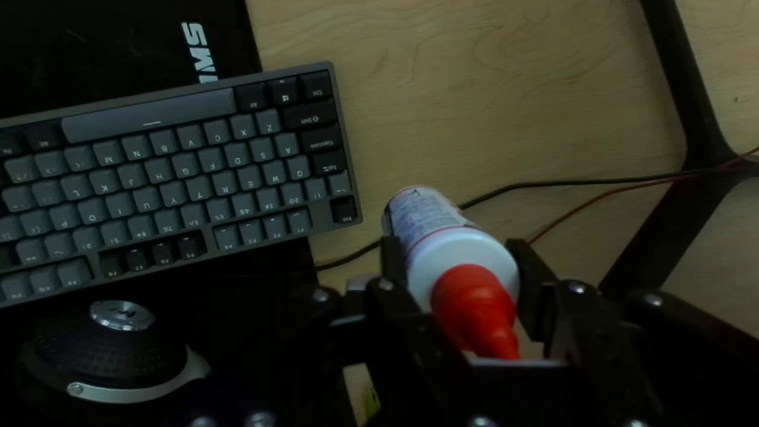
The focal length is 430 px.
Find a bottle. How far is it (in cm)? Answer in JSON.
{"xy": [462, 271], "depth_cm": 14.9}
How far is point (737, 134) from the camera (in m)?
0.458
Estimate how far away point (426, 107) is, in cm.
38.2
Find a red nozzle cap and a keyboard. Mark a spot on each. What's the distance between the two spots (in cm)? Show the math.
Red nozzle cap: at (472, 304), depth ≈ 13.7 cm
Keyboard: at (169, 178), depth ≈ 32.8 cm
Offset in the image plane ≈ 19.5 cm
Depth offset = 32.8 - 13.7 = 19.1 cm
Straight-line distance = sqrt(offset in the image plane^2 + depth offset^2) = sqrt(19.5^2 + 19.1^2) = 27.3 cm
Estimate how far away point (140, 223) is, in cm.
33.0
